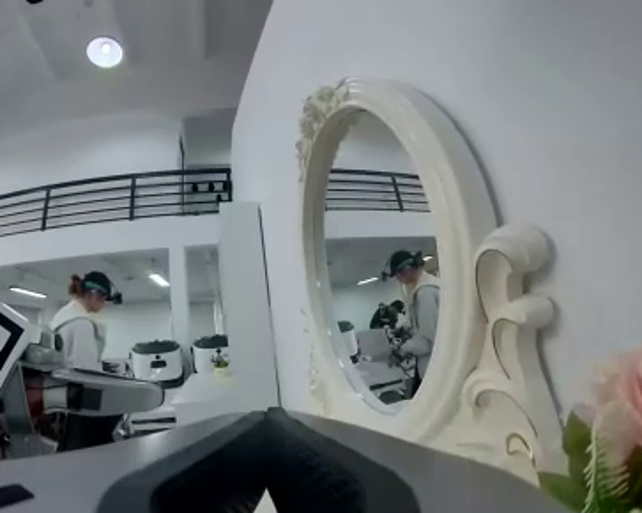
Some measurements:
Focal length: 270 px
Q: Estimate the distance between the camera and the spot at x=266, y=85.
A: Maybe 1.292 metres.
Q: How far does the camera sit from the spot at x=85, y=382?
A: The camera is 0.147 metres from the spot at x=85, y=382.
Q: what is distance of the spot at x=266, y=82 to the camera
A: It's 1.287 metres away.
